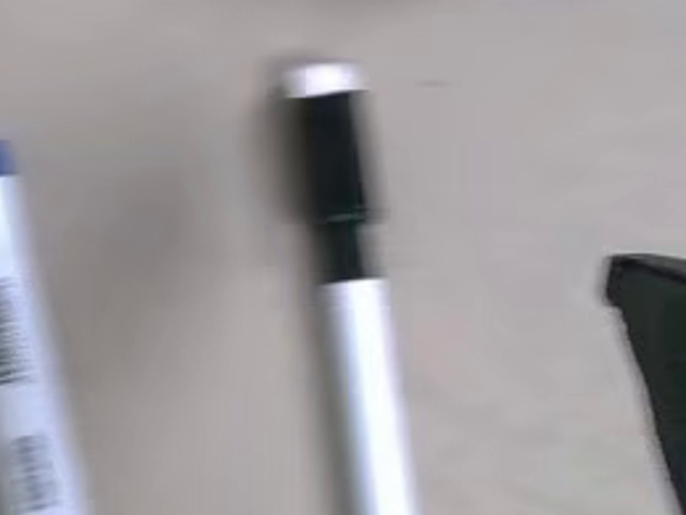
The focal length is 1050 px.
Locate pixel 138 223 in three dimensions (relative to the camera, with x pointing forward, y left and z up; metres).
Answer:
(0.193, 0.038, 0.006)

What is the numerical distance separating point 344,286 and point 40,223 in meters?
0.06

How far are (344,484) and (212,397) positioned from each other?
2.8 cm

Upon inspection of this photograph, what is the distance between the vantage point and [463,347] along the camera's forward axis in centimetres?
19.5

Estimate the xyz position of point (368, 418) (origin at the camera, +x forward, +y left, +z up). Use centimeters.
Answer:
(19.1, -0.4, -2.9)

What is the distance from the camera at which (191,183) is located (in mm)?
195

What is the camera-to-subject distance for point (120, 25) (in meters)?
0.20

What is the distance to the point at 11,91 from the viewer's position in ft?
0.63

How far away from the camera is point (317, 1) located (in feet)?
0.65

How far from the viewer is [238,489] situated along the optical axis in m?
0.19

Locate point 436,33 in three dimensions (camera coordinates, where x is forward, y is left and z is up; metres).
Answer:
(0.200, -0.017, 0.043)

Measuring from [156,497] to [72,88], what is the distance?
78mm

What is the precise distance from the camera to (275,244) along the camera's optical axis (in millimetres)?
196

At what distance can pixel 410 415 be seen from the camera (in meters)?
0.19

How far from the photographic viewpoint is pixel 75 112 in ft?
0.63
